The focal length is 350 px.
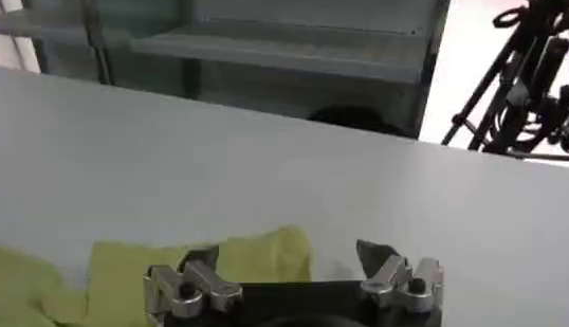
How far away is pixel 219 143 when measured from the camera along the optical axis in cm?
38.5

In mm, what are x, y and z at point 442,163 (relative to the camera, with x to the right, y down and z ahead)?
(158, 0, 350)

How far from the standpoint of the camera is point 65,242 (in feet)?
0.83

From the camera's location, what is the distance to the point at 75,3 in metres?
1.59

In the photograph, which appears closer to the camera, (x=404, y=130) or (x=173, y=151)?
(x=173, y=151)

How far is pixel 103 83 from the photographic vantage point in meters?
1.12

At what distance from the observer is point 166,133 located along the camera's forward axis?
15.87 inches

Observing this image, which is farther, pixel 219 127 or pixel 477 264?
pixel 219 127

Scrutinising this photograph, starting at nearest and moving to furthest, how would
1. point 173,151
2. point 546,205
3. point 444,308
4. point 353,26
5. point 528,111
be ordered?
point 444,308
point 546,205
point 173,151
point 528,111
point 353,26

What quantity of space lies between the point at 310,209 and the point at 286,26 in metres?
1.09

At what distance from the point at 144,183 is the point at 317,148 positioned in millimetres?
175

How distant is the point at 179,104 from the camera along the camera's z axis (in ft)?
1.58

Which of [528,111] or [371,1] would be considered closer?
[528,111]

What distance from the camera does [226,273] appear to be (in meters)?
0.23

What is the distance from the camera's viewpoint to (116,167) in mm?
341

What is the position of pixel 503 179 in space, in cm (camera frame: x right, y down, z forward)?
(20.5, 1.5, 32.5)

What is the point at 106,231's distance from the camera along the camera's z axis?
0.26m

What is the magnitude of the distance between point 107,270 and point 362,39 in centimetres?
104.0

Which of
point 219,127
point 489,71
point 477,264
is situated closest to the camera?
point 477,264

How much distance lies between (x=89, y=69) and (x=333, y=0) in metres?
1.23

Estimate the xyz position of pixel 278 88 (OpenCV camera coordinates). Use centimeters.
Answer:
(-2.3, -28.6, 135.9)

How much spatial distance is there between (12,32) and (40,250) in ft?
5.00

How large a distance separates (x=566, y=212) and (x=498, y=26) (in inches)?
35.26
